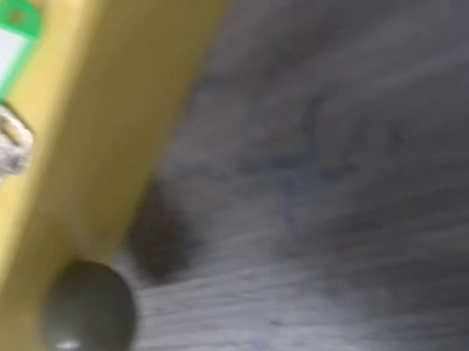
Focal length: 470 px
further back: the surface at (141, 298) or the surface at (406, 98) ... the surface at (141, 298)
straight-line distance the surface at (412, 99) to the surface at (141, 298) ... 3.6 inches
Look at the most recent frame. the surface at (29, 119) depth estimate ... 6.2 inches
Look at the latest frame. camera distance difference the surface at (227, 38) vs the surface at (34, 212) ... 1.2 inches
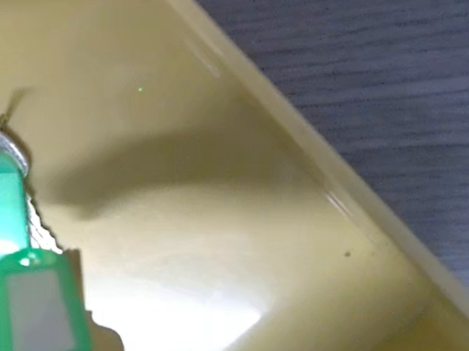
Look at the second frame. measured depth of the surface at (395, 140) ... 6.1 inches
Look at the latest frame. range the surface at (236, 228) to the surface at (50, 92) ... 2.8 inches
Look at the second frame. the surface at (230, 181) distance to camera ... 6.0 inches
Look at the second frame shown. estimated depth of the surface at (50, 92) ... 5.6 inches
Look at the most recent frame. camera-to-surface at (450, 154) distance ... 6.2 inches
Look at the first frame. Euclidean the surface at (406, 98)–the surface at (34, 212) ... 3.2 inches
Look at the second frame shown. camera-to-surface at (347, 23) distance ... 5.8 inches
